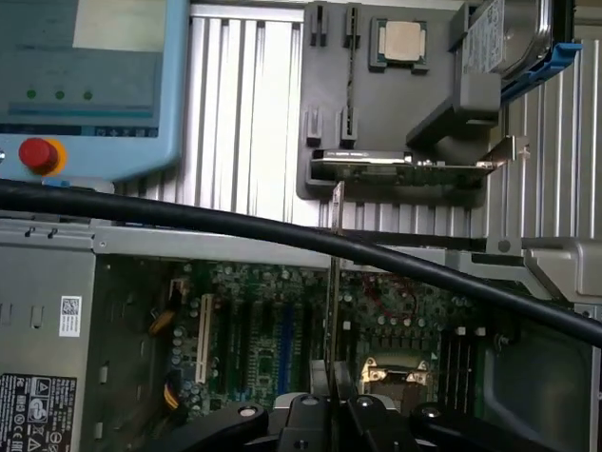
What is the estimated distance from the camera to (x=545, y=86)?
1.390ft

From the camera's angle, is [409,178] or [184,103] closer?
[409,178]

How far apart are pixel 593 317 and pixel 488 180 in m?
0.209

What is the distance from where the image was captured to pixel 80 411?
23.4cm

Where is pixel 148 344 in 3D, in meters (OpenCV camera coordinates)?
(-0.140, 0.110, 0.341)

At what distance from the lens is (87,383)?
9.34 inches

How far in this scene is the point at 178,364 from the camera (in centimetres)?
37.9

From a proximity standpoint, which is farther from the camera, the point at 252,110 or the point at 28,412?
the point at 252,110

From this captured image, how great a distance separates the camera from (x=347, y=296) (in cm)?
38.0

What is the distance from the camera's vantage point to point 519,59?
289 mm

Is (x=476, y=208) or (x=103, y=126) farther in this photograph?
(x=476, y=208)

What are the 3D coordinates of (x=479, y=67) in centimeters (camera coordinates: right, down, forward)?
(16.8, -14.9, 35.0)

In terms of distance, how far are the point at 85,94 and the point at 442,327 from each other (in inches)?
17.11

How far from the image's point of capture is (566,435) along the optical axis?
10.29 inches

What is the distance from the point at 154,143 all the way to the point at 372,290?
0.264 m

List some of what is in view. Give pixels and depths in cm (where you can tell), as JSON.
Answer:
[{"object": "black cable", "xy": [185, 216]}, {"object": "grey tray", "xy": [377, 112], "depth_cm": 40.9}, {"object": "pendant", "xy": [82, 84], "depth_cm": 37.7}, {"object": "ram", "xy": [336, 304]}, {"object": "processor", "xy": [400, 41], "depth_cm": 39.9}]

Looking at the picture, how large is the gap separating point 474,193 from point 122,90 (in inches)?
15.27

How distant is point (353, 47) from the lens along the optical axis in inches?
15.89
